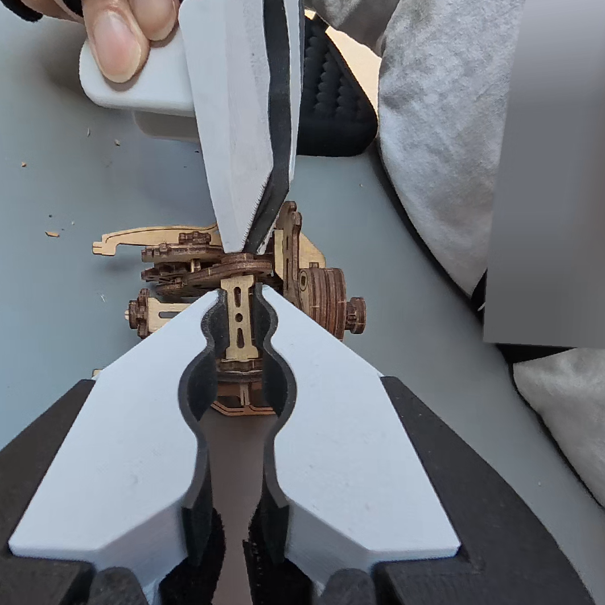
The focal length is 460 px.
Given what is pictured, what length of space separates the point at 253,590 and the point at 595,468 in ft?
0.808

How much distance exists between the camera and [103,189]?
191 mm

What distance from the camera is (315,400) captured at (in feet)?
0.294

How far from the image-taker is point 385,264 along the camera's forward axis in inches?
11.89

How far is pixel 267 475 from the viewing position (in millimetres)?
73

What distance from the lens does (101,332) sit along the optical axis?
0.159 meters

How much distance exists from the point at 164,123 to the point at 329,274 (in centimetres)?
7.8

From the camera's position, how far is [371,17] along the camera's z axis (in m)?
0.339

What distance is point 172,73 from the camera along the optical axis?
12.9 cm

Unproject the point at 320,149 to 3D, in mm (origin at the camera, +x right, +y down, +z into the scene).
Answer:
(9, -99, 310)

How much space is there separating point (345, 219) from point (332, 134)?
0.057 metres

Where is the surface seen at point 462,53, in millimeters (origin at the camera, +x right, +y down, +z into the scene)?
(87, -140, 285)

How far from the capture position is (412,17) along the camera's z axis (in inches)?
11.95

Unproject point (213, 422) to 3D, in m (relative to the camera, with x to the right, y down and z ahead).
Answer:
(-0.036, 0.047, 0.171)

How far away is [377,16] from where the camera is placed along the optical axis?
338 millimetres
